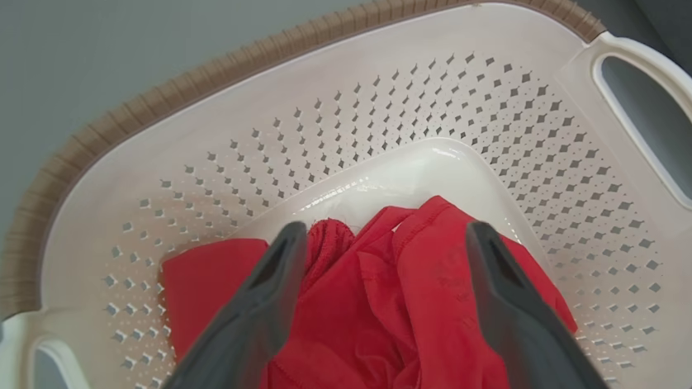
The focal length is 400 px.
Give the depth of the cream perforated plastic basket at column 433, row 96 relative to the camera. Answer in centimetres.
27.9 cm.
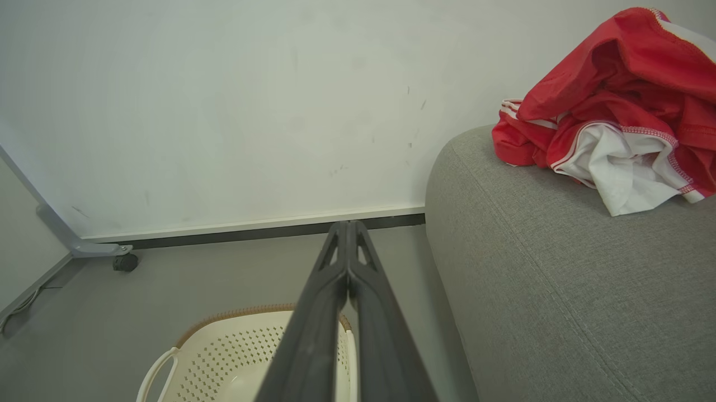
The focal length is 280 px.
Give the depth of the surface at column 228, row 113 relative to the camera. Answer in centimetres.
62.6 cm.
